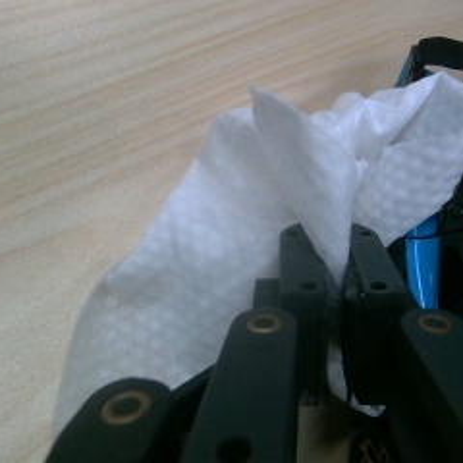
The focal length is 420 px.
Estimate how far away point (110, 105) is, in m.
0.12
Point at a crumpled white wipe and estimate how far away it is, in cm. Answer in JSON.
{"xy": [263, 211], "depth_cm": 9.8}
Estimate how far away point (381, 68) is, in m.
0.16
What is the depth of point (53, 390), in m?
0.09
